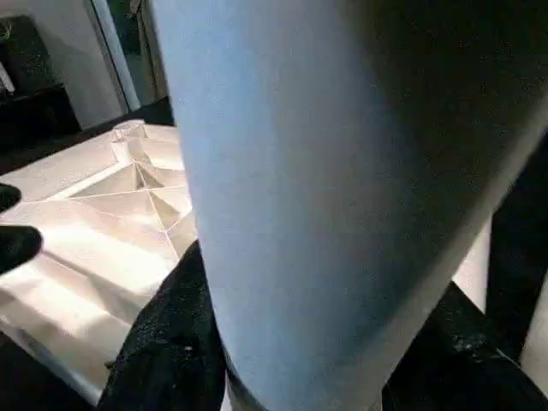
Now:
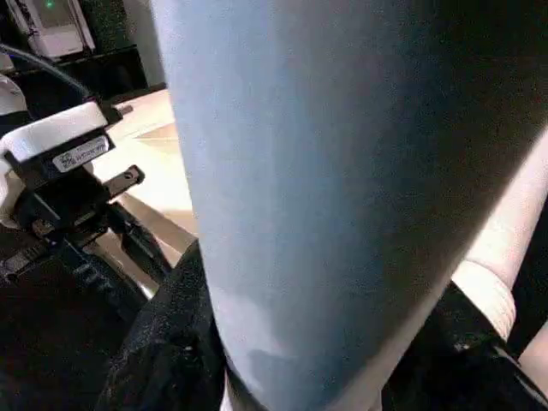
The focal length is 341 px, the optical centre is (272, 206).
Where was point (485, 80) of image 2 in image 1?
on the gripper
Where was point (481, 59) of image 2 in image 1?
on the gripper
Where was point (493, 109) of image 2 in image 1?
on the gripper
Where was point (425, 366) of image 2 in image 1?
on the gripper
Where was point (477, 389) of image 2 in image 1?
on the gripper
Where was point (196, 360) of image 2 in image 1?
on the gripper
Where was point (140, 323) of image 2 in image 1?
on the gripper
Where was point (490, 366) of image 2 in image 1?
on the gripper
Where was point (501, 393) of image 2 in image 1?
on the gripper
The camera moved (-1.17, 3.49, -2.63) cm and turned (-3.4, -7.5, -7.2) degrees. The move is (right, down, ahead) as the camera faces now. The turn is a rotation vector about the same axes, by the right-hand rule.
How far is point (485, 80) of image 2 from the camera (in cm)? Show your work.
Same point in image 1: it moves with the camera, so can't triangulate
Estimated depth ~ 3.7 cm
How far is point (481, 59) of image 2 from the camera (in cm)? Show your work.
Same point in image 1: it moves with the camera, so can't triangulate
Estimated depth ~ 3.6 cm
